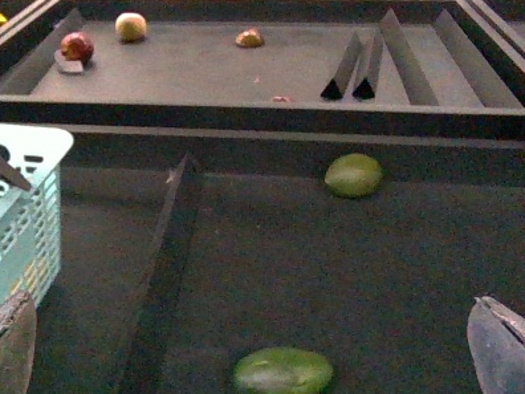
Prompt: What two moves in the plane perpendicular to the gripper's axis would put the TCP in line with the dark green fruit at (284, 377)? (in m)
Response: right by 0.065 m / down by 0.342 m

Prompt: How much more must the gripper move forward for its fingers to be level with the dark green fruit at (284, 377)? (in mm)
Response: 281 mm

